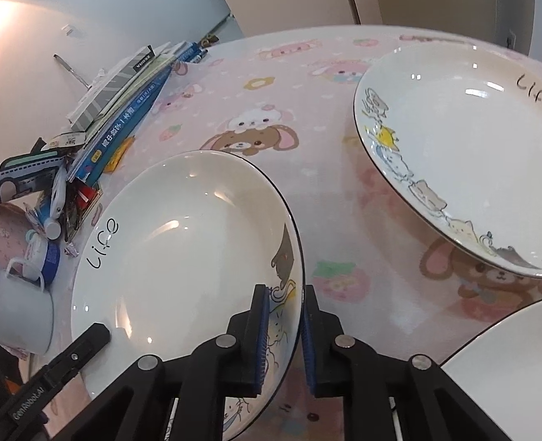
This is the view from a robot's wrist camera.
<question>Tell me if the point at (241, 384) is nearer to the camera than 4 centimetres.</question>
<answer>No</answer>
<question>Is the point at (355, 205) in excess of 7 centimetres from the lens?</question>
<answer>Yes</answer>
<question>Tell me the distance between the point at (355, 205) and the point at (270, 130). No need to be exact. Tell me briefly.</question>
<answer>Roughly 10 centimetres in a straight line.</answer>
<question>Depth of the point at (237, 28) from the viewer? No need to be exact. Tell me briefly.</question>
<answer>Roughly 247 centimetres.</answer>
